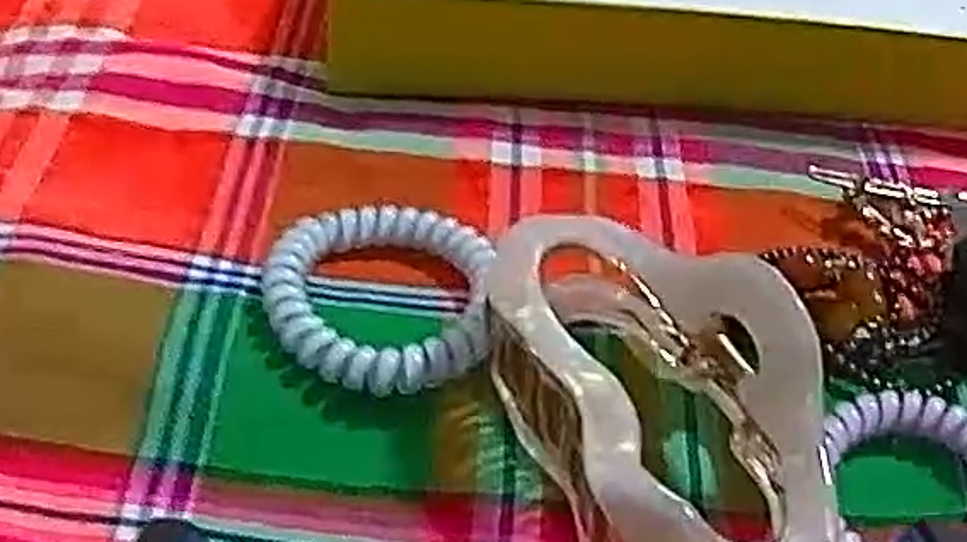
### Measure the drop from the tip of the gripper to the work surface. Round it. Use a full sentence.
The tool tip's height over the work surface is 5 cm.

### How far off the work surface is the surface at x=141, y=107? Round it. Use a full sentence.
Relative to the work surface, the height of the surface at x=141, y=107 is 0 cm.

